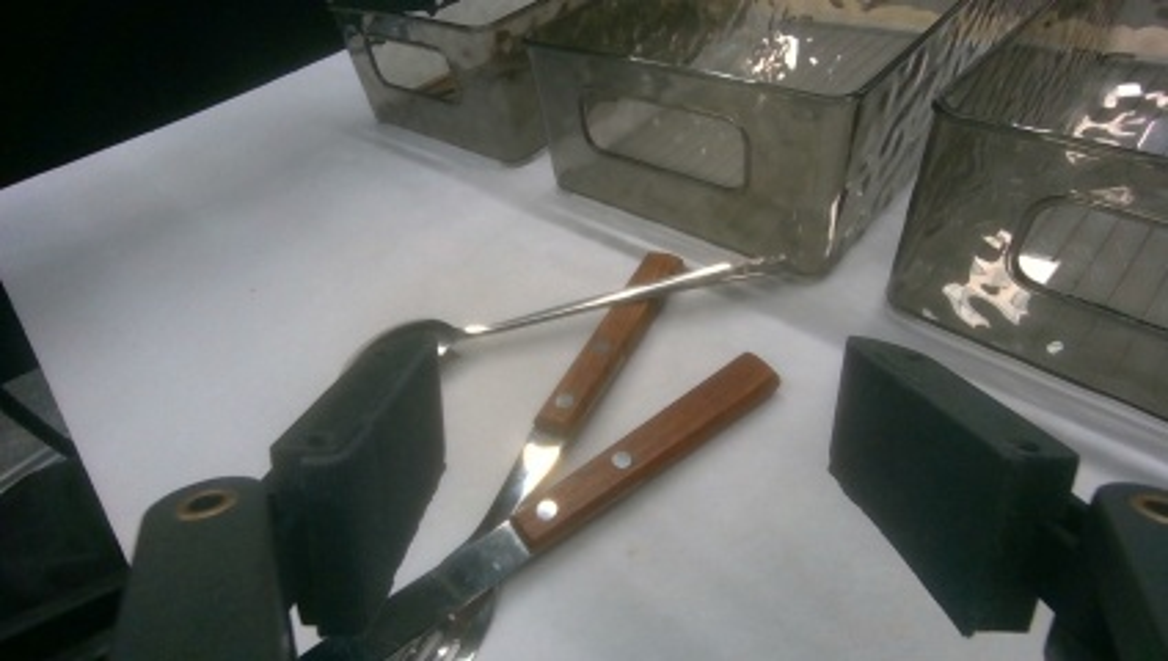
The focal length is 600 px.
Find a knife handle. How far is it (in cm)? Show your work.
Pixel: (687, 422)
Edge pixels: (523, 535), (769, 367)
Span in the image = √((769 − 523)² + (535 − 367)²) = 298 px
Physical span ≈ 9.6 cm
Depth = focal length × physical span ÷ span in the image = 600 × 9.6 ÷ 298 = 19.3 cm
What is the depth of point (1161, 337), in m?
0.16
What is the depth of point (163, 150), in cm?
43.0
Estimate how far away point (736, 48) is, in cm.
39.9
